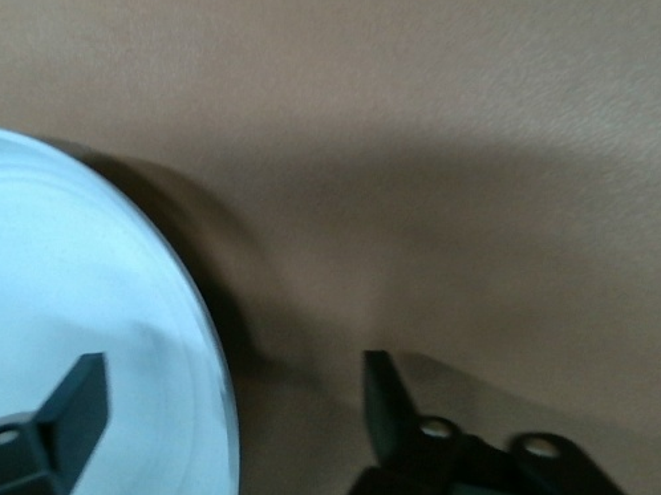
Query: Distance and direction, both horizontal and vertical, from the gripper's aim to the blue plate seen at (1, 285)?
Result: 0.097 m left, then 0.012 m up
